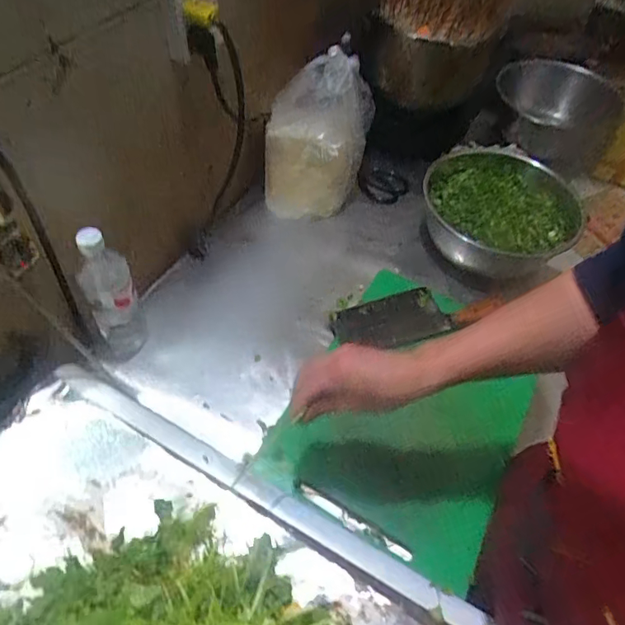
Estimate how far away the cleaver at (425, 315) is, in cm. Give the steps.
Edges: (340, 344), (498, 298)
Actual size ≈ 29.4 cm
Apparent size = sqrt((498 - 340)^2 + (344 - 298)^2) = 165 px
Focal length ≈ 490 px
Depth = focal length * actual size / apparent size = 490 * 29.4 / 165 = 87.3 cm
